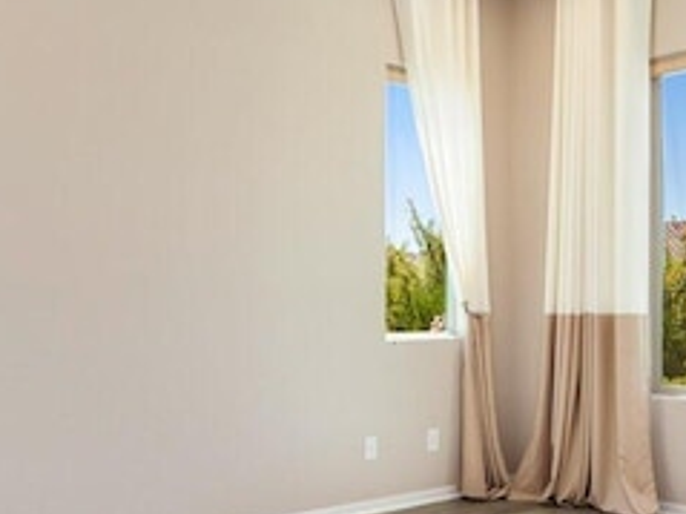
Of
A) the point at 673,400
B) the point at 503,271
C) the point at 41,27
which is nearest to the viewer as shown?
the point at 41,27

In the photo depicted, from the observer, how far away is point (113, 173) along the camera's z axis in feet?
13.5

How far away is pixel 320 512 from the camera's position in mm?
4663

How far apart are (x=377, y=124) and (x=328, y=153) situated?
0.38 m

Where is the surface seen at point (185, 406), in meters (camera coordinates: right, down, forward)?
(-0.69, 0.68, 4.27)

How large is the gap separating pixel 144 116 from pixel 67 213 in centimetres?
56

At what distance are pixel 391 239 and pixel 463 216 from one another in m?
0.44

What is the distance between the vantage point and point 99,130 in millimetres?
4088

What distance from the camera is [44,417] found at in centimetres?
389

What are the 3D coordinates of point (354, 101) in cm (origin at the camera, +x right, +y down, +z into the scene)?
(8, -80, 496)

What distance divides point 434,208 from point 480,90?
0.77m

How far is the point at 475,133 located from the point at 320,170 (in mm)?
1088

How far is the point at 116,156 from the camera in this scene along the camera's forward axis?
13.6ft

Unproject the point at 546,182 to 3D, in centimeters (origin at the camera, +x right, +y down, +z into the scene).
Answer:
(121, -44, 543)

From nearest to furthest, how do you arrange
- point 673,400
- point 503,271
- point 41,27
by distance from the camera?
point 41,27 < point 673,400 < point 503,271

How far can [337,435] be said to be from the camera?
4783 mm

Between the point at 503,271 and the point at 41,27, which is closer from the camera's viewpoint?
the point at 41,27

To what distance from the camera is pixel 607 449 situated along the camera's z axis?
483cm

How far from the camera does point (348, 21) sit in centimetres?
495

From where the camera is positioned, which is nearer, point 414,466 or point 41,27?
point 41,27

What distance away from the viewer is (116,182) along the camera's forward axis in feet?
13.5

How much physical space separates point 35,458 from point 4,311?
601 mm
